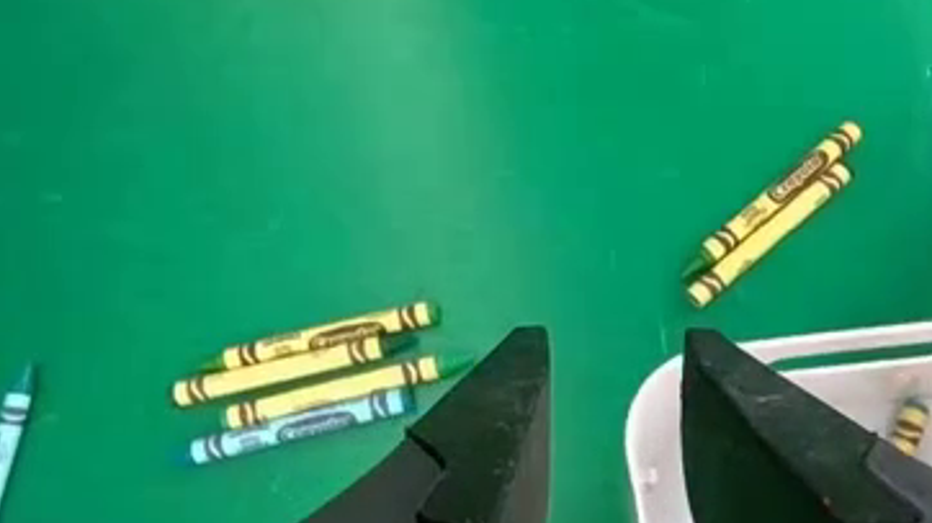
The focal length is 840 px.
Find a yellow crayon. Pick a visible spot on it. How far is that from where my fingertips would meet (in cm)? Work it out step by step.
Where the fingertips would meet: at (633, 376), depth ≈ 10.9 cm
Yellow crayon: at (706, 287), depth ≈ 30.0 cm
Ahead = object depth − fingertip depth = 30.0 − 10.9 = 19.1 cm
Right of the fingertips ≈ 4.5 cm
Down from the fingertips ≈ 0.1 cm
Total distance = √(ahead² + right² + down²) = √(19.1² + 4.5² + 0.1²) = 19.6 cm
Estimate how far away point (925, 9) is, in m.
0.34
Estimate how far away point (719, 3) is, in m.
0.35
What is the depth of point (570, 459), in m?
0.29
